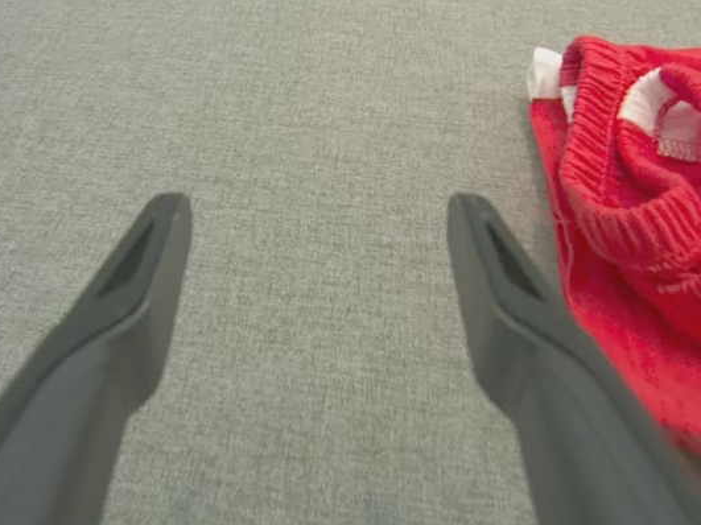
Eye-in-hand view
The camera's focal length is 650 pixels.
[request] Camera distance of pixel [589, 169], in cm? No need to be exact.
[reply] 19cm
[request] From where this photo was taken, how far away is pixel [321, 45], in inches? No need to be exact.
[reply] 10in
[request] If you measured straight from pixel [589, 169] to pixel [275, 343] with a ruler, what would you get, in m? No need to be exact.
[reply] 0.10m
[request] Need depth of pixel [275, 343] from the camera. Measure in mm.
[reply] 176mm
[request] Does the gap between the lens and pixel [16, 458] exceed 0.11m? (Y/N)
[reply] N
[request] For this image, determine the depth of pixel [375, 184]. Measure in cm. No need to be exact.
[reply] 21cm
